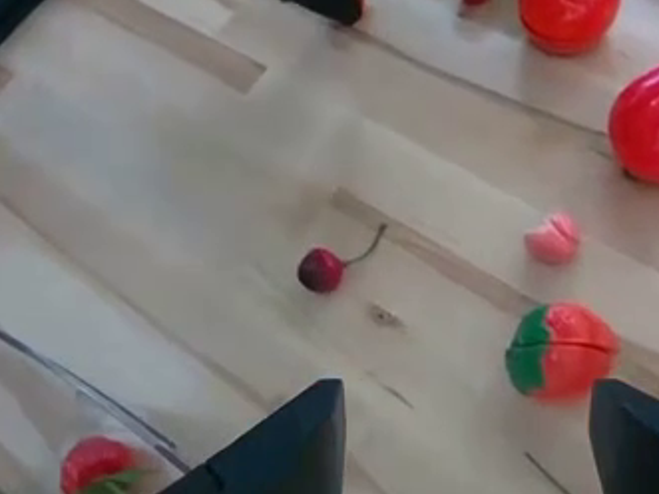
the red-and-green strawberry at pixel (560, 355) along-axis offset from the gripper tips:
146 mm
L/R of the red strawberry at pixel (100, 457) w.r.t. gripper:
left
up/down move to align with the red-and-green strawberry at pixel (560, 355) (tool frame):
down by 61 mm
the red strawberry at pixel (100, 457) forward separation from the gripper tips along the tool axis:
164 mm
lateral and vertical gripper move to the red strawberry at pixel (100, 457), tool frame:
left by 164 mm / down by 124 mm
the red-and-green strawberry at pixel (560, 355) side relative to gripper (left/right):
right
